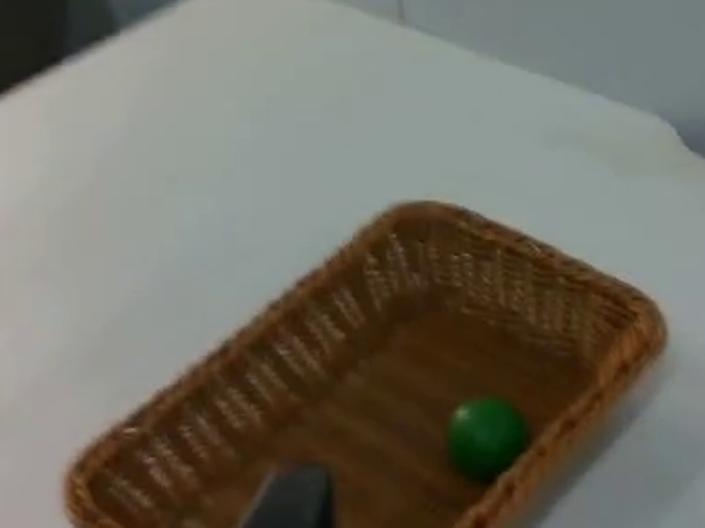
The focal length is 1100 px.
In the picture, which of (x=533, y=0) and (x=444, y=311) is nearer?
(x=444, y=311)

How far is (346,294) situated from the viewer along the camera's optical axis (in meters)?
0.667

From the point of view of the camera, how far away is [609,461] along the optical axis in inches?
23.91

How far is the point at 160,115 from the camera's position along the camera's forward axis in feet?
3.054

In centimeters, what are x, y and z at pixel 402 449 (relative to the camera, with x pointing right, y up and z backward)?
(2.8, -10.3, -61.6)

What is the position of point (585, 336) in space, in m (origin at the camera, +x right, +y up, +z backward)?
(0.135, -0.042, -0.638)

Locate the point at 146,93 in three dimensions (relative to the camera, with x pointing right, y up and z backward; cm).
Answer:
(-17.8, 14.8, -96.2)

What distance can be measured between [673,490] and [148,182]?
463 millimetres

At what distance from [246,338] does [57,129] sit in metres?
0.393

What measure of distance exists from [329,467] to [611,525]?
15.3 cm

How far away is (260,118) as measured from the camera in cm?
91.3

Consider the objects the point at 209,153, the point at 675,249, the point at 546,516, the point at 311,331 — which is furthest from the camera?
the point at 209,153

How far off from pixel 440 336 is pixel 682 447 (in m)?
0.155

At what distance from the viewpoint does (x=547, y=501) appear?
23.27 inches

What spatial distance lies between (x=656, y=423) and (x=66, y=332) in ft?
1.241

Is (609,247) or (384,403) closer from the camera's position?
(384,403)

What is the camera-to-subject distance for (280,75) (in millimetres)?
964

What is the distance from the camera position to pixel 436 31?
988 mm

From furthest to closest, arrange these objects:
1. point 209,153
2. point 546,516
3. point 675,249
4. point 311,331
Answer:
point 209,153 > point 675,249 > point 311,331 > point 546,516

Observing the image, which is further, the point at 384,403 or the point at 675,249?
the point at 675,249

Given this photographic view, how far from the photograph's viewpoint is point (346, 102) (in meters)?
0.919

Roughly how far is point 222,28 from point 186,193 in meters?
0.262

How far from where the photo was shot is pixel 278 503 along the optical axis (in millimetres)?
103
